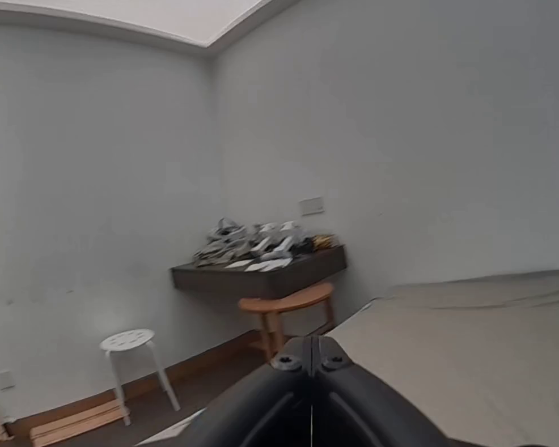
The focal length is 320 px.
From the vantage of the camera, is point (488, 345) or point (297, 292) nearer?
point (488, 345)

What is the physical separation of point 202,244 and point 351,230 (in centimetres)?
107.0

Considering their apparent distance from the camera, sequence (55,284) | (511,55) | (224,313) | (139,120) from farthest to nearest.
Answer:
(224,313), (139,120), (55,284), (511,55)

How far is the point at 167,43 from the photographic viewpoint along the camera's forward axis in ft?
6.839

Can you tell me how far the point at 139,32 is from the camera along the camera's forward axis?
1.869 m

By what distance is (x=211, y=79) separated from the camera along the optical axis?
8.001ft

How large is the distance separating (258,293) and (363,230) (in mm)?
679

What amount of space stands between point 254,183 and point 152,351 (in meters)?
1.288

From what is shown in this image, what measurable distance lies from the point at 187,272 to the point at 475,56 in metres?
1.977

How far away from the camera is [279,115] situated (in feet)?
6.648

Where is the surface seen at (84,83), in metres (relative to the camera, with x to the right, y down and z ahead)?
(-1.267, -0.858, 1.698)

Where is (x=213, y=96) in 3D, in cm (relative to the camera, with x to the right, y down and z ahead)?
(-55.1, -102.2, 244.3)

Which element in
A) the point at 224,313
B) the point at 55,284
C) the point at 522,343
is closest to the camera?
the point at 522,343

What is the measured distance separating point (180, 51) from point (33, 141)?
1328 mm

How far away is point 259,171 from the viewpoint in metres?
2.209

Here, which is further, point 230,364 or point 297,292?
point 230,364

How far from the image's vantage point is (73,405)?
1445 mm

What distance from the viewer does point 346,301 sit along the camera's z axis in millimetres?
1879

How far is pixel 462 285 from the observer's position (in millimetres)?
1312

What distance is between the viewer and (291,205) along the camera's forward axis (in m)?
2.058

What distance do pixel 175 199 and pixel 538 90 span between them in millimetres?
2197

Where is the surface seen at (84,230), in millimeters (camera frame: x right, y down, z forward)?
(-1140, 56, 1678)

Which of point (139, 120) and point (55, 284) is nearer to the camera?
point (55, 284)
